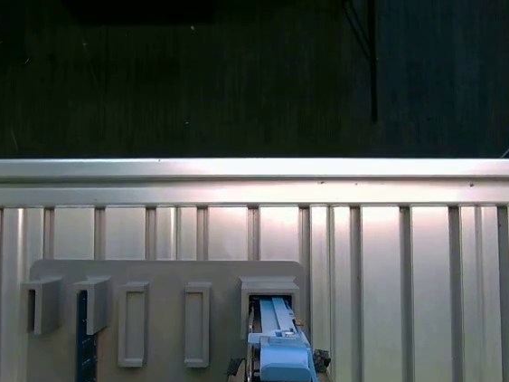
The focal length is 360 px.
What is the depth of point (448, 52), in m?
1.143
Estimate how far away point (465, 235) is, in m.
0.283
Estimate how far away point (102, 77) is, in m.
1.111
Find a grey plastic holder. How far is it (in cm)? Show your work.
Location: (196, 348)
Endpoints: (195, 367), (198, 283)
Size in pixels = √((198 − 195)² + (367 − 283)²) = 84 px
Physical size ≈ 6.0 cm
Depth = focal length × physical size / size in pixels = 360 × 6.0 / 84 = 25.7 cm
